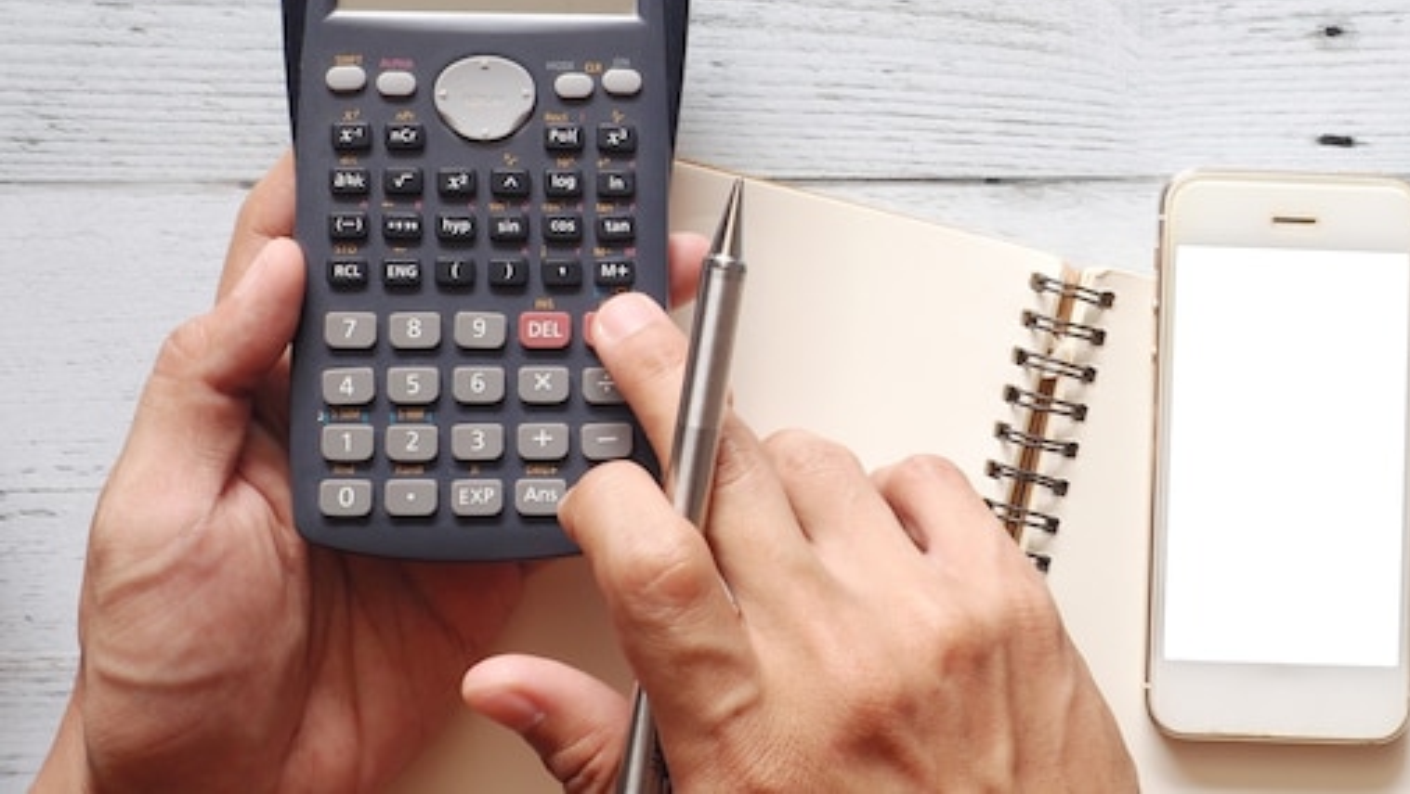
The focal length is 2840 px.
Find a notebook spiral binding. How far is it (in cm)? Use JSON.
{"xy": [1046, 410], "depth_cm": 63.2}
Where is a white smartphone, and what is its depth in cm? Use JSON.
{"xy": [1285, 458], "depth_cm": 63.2}
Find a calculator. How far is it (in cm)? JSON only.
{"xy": [472, 165], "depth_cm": 58.7}
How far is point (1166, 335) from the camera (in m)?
0.63
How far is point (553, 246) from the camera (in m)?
0.59
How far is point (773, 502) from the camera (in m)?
0.53
